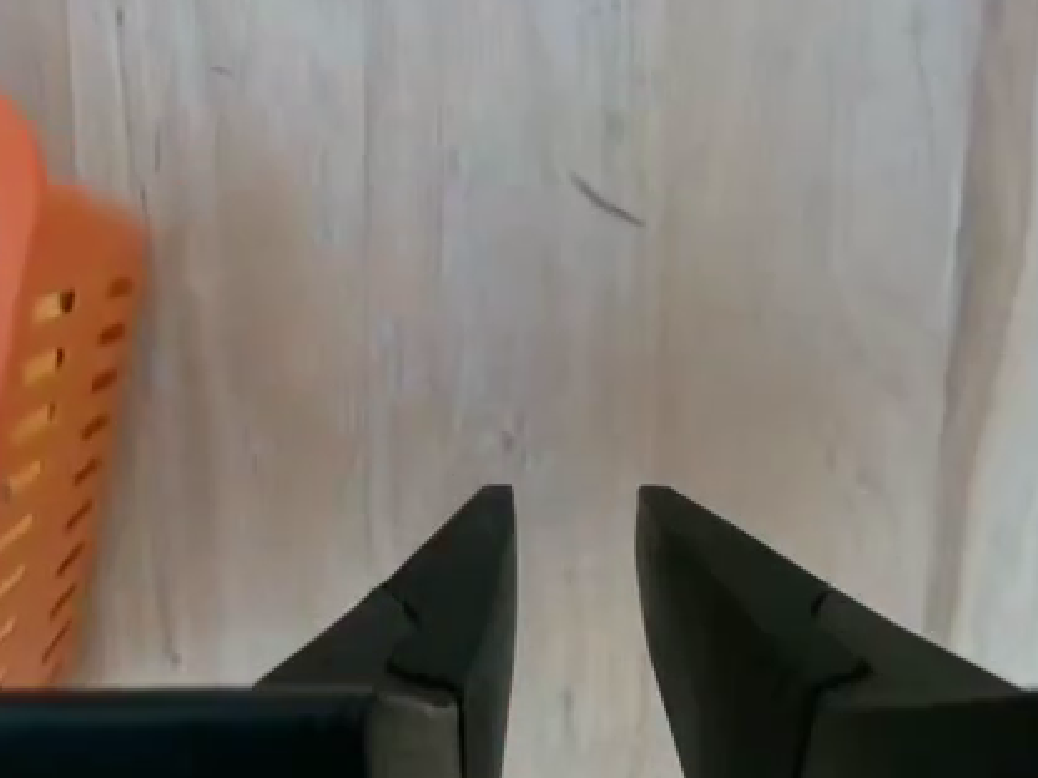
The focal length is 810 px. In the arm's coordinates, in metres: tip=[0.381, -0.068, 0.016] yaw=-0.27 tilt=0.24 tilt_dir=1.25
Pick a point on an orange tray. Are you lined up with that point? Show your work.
Orange tray: at (18, 415)
Going straight down, the gripper lands at: (557, 472)
Gap right in the picture: about -0.065 m
Gap up in the picture: about 0.016 m
Picture right, in the arm's axes = (cos(yaw), sin(yaw)) = (cos(-0.27), sin(-0.27)) = (0.964, -0.267)
Picture up, in the arm's axes = (-sin(yaw), cos(yaw)) = (0.267, 0.964)
Move = gap right * picture right + gap up * picture up = -0.065 * (0.964, -0.267) + 0.016 * (0.267, 0.964) = (-0.058, 0.033) m
Goal = tip + move = (0.381, -0.068) + (-0.058, 0.033) = (0.323, -0.035) m
Distance to move = sqrt((-0.058)^2 + 0.033^2) = 0.067 m
Lined up (within 0.02 m)? 0.067 >= 0.02, so no
